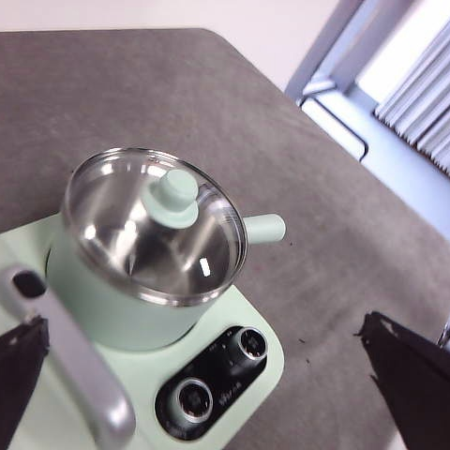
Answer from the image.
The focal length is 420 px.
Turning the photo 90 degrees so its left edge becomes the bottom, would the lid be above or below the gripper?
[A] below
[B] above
A
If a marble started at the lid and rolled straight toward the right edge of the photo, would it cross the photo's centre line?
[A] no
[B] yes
B
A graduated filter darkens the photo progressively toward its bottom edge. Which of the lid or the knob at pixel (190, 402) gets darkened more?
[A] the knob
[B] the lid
A
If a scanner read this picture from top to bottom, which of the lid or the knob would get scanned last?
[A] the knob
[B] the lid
A
